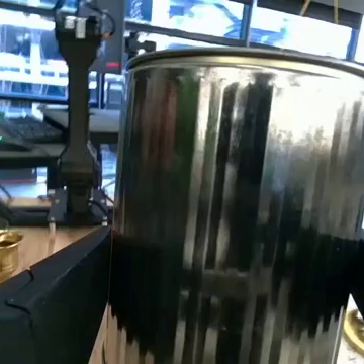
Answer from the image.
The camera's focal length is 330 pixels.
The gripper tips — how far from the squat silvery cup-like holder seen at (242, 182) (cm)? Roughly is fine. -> 4 centimeters
